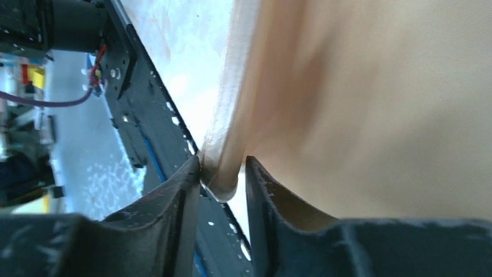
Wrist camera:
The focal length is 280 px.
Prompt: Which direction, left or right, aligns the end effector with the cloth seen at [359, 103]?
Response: right

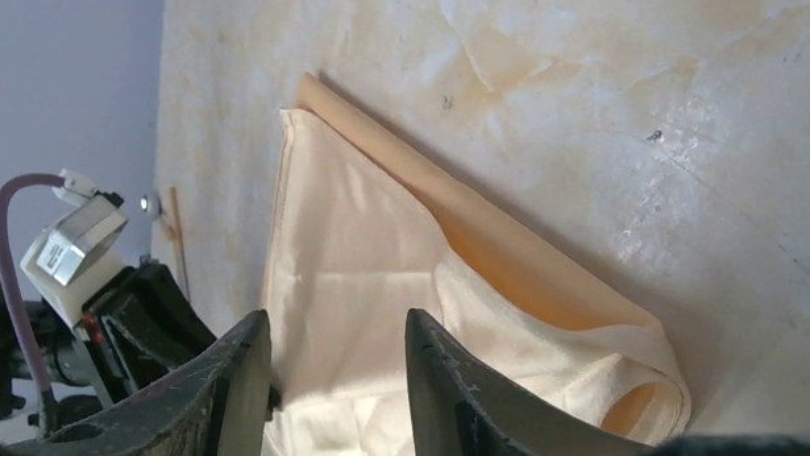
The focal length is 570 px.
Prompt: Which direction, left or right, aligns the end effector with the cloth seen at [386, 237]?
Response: right

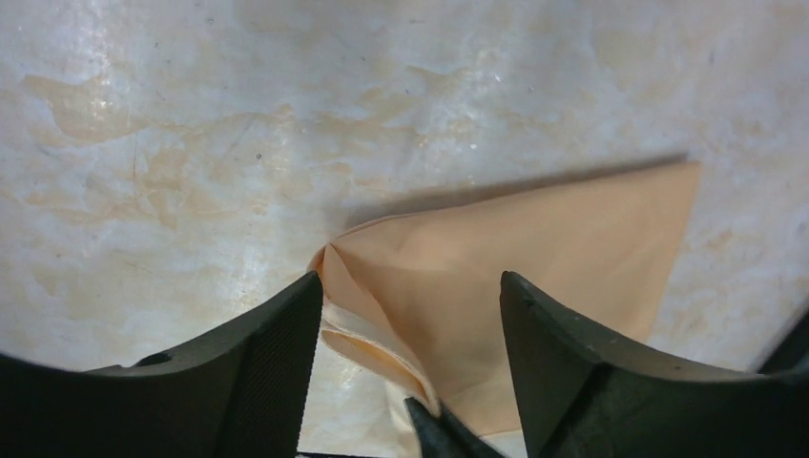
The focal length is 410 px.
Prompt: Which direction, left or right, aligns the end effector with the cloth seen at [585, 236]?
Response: right

